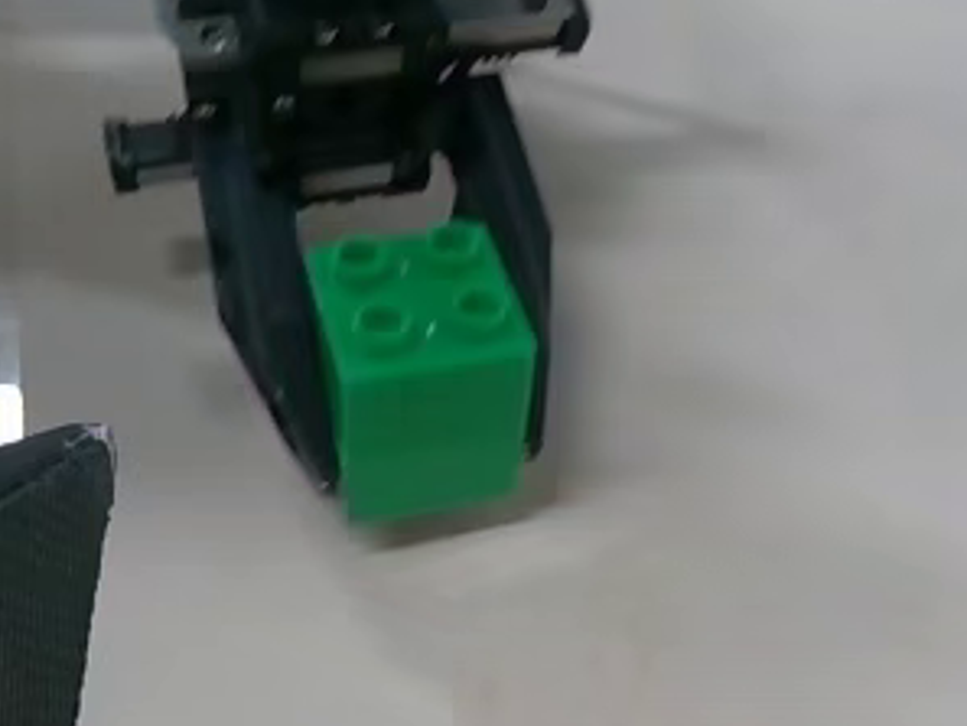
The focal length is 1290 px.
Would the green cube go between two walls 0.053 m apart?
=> yes
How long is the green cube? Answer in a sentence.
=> At its longest, the green cube measures roughly 0.046 m.
